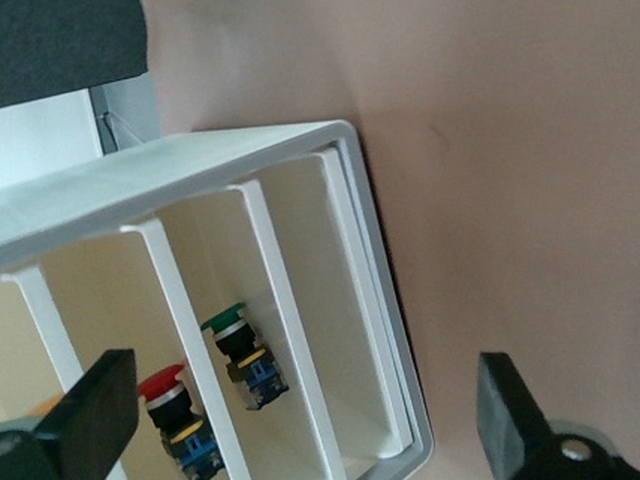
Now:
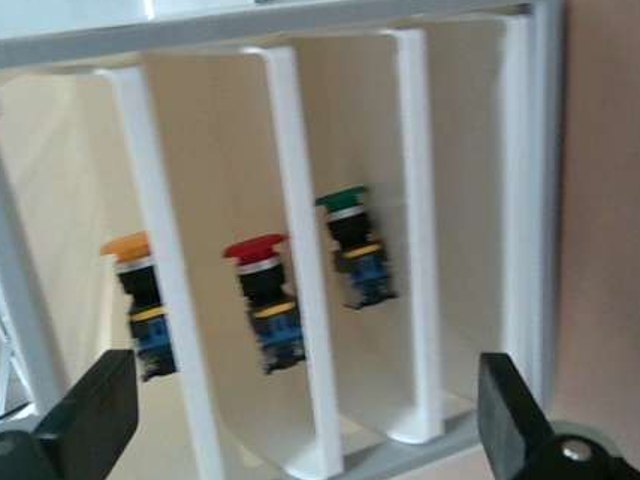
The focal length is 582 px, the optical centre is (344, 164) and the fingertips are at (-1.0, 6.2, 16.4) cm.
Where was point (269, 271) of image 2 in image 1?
[176, 399]
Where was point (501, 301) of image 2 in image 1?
[372, 367]
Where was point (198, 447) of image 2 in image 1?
out of view
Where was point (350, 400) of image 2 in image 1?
out of view
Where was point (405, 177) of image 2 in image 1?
[271, 287]
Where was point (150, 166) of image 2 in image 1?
[59, 342]
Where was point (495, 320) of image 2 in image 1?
[372, 384]
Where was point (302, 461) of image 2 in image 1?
out of view
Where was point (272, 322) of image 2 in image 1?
[187, 443]
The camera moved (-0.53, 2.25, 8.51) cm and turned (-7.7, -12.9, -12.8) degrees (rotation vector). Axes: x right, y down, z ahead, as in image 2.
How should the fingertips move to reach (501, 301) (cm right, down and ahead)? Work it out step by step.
Same point in image 1: (372, 367)
Lens distortion: small
Without the rotation = (372, 367) rotated by (7.7, 12.9, 12.8) degrees = (465, 303)
Parallax in x = 465 - 501 = -36 px
Pixels from centre = 465 - 344 = 121 px
Depth = (focal length * move right - pixels from centre * move ahead) / parallax = (582 * (-0.53) - 121 * 8.51) / (-36) = (-308.46 - 1029.71) / (-36) = -1338.17 / (-36) = 37.2 cm
Right of the camera = (x - centre x) * depth / focal length = (501 - 344) * 37.2 / 582 = 10.0 cm
Down from the camera = (y - centre y) * depth / focal length = (301 - 164) * 37.2 / 582 = 8.8 cm
From the fingertips = (right, down, depth) - fingertips = (10.0, 8.8, 37.2) - (-1.0, 6.2, 16.4) = (11.0, 2.6, 20.8) cm
Between the fingers? no
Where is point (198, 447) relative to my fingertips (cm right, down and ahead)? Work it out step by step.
Same point in image 1: out of view, so can't triangulate
Estimated depth ~ 28.8 cm
Right of the camera ~ -7.3 cm
Down from the camera ~ 14.2 cm
From the fingertips = (right, down, depth) - fingertips = (-7.3, 14.2, 28.8) - (-1.0, 6.2, 16.4) = (-6.3, 8.0, 12.4) cm
Between the fingers? no
